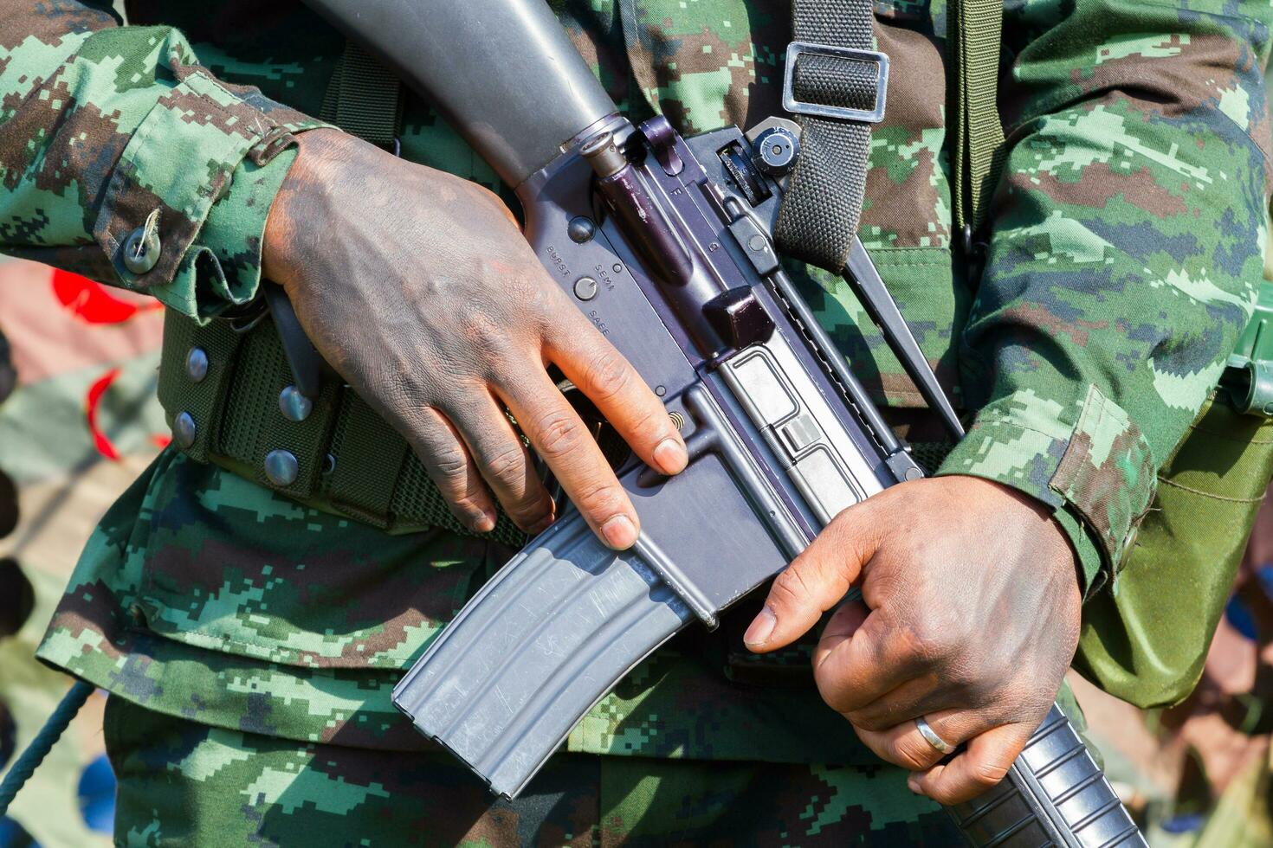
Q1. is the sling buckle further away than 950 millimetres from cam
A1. no

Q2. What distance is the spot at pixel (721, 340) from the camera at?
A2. about 694 millimetres

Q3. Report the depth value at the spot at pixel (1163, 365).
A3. about 708 millimetres

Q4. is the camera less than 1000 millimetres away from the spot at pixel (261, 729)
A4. yes

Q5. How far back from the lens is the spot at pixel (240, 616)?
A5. about 703 millimetres

